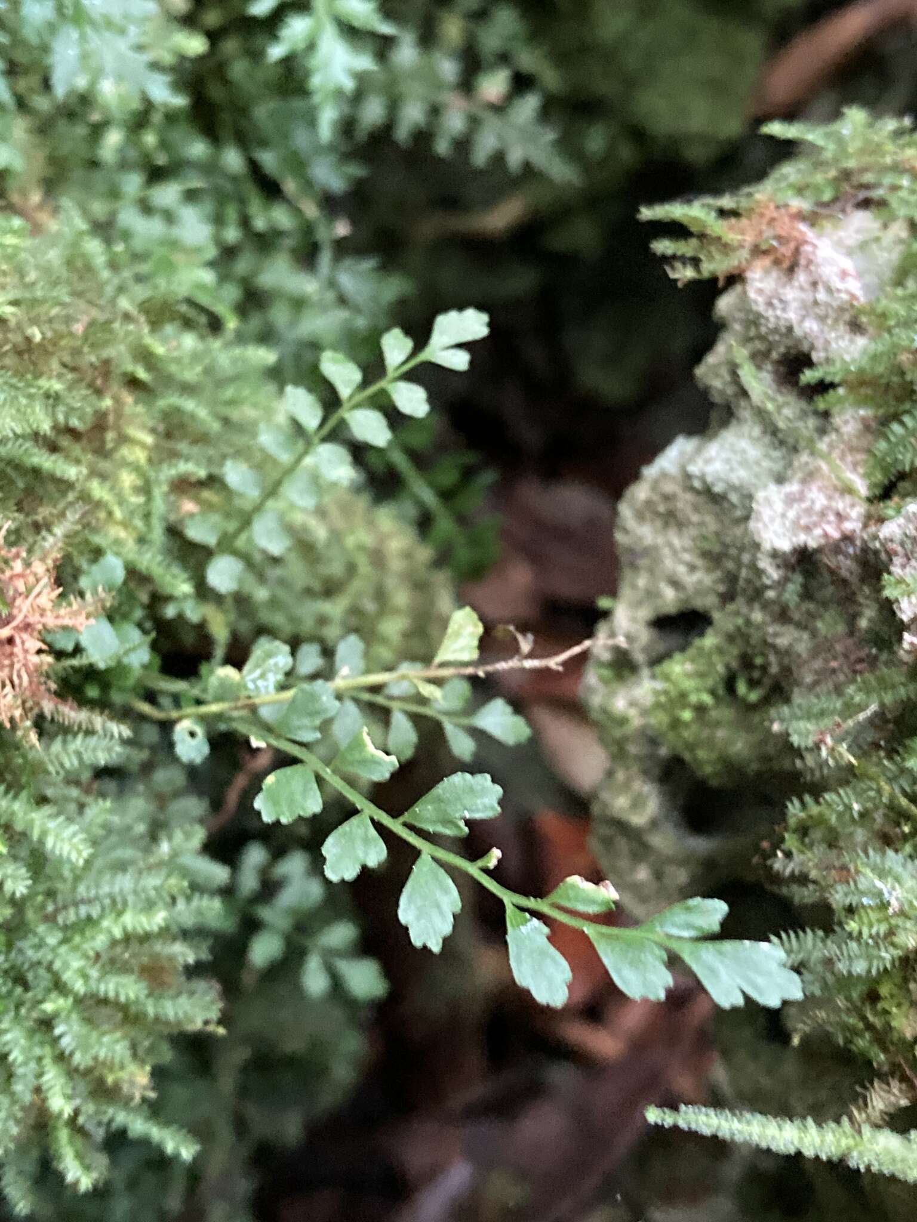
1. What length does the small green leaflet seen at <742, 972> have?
1.2 centimetres
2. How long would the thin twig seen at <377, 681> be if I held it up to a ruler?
5.6 centimetres
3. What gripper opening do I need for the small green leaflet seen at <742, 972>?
0.7 centimetres
